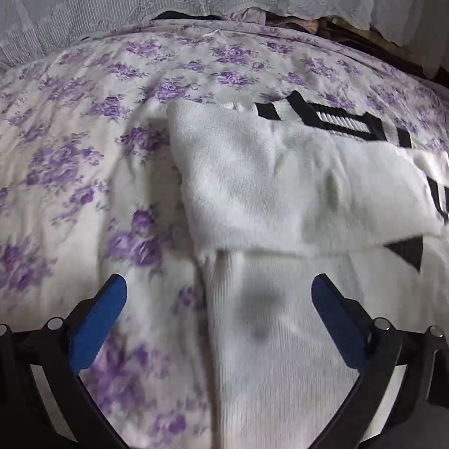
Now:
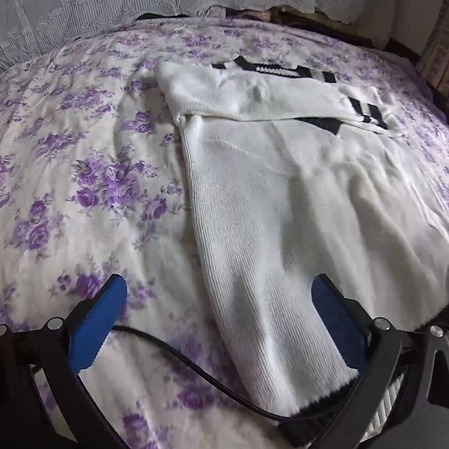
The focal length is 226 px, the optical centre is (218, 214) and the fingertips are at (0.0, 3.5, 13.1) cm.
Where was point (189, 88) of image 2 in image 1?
[226, 175]
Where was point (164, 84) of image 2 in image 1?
[183, 154]
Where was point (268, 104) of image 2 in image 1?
[346, 217]
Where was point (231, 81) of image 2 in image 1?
[290, 154]
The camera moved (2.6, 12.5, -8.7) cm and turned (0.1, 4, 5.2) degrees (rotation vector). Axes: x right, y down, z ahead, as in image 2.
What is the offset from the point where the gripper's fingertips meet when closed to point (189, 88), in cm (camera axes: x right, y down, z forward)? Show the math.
Same point in image 1: (226, 175)
Lens distortion: too large to triangulate
Estimated depth ≈ 24.0 cm
Right of the camera ≈ -3.5 cm
Down from the camera ≈ -15.2 cm
Offset = (right, down, depth) − fingertips = (-3.5, -15.2, 24.0) − (0.0, 3.5, 13.1) = (-3.5, -18.7, 10.9) cm
Is that point where the fingertips would close? no
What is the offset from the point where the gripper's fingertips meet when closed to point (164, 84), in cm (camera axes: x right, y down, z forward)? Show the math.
Same point in image 1: (183, 154)
Lens distortion: too large to triangulate
Estimated depth ≈ 24.4 cm
Right of the camera ≈ -6.7 cm
Down from the camera ≈ -16.4 cm
Offset = (right, down, depth) − fingertips = (-6.7, -16.4, 24.4) − (0.0, 3.5, 13.1) = (-6.7, -19.9, 11.3) cm
Is that point where the fingertips would close? no
